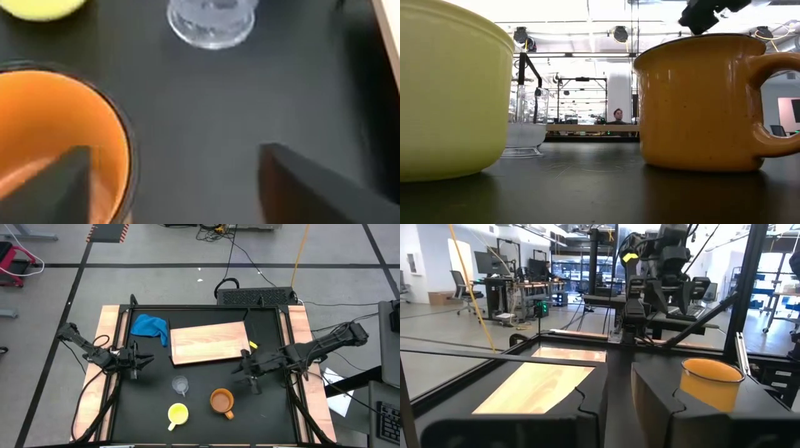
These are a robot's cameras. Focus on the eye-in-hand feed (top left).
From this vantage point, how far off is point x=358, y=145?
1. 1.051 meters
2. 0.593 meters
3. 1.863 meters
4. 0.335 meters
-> 4. 0.335 meters
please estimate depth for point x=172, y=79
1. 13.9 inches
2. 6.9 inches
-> 1. 13.9 inches
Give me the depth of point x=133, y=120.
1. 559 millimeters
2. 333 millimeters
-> 2. 333 millimeters
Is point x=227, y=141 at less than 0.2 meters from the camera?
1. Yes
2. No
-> 2. No
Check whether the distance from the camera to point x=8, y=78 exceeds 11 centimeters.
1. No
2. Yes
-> 2. Yes
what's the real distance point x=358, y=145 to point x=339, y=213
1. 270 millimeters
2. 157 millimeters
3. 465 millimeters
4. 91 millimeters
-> 1. 270 millimeters
